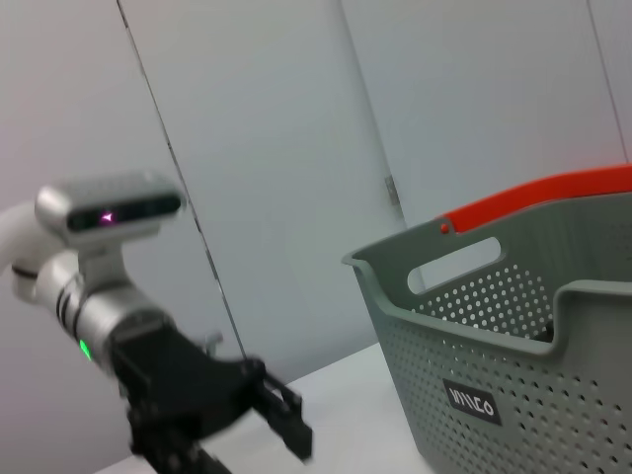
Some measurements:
### how far away is pixel (403,131) from the camera in this shot
(in metres) No need to be exact.
roughly 0.85 m

### I need to know which of pixel (288,37) and pixel (576,305) is farther from the camera.
pixel (288,37)

### What is the direct line distance between pixel (510,268) and pixel (482,103) in metres? No need to be exact.
roughly 0.21 m

### how far between pixel (564,276) and pixel (403,131)
(in metres) No need to be exact.
roughly 0.33 m

### Distance between pixel (236,18) and pixel (576,305) please
(in metres) No need to be exact.
roughly 0.74 m

### Camera-wise, pixel (236,18) or pixel (564,276), which is closer?
pixel (564,276)

